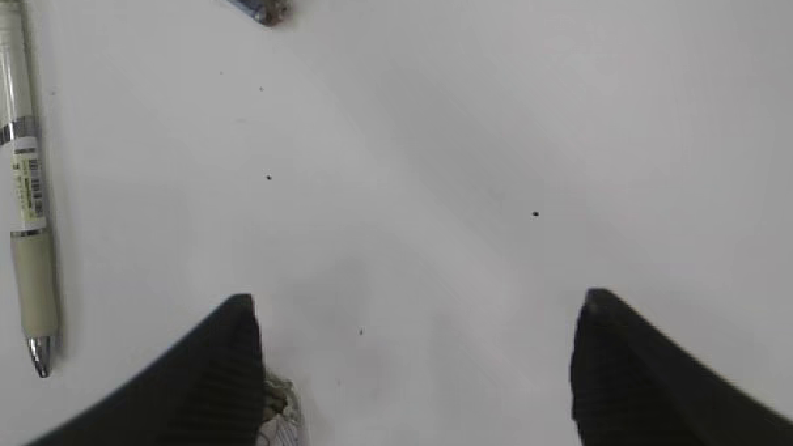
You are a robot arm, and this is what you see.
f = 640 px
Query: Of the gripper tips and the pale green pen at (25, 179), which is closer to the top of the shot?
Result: the pale green pen at (25, 179)
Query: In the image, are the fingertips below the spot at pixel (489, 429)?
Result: no
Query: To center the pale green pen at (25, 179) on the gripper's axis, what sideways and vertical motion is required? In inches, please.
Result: 5.4 left / 0.9 down
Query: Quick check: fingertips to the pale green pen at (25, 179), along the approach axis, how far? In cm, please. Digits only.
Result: 11.4
